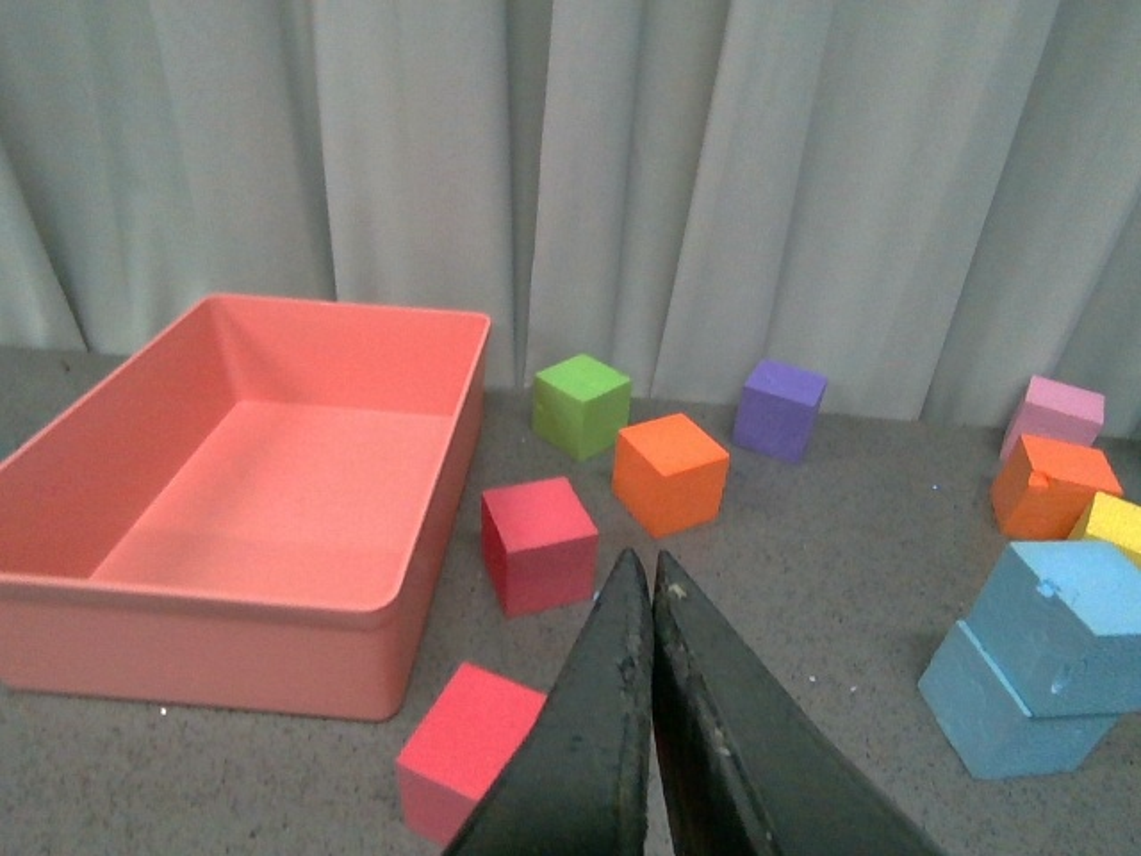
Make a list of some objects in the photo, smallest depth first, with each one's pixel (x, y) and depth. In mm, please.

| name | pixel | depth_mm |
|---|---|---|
| pink cube | [480, 719] | 325 |
| light blue cube | [1061, 621] | 329 |
| light blue cube | [993, 733] | 366 |
| pink cube | [539, 539] | 431 |
| yellow cube | [1108, 518] | 479 |
| orange cube | [671, 475] | 497 |
| orange cube | [1045, 485] | 524 |
| pink plastic bin | [255, 510] | 527 |
| green cube | [580, 403] | 578 |
| pink cube | [1050, 409] | 599 |
| purple cube | [779, 403] | 602 |

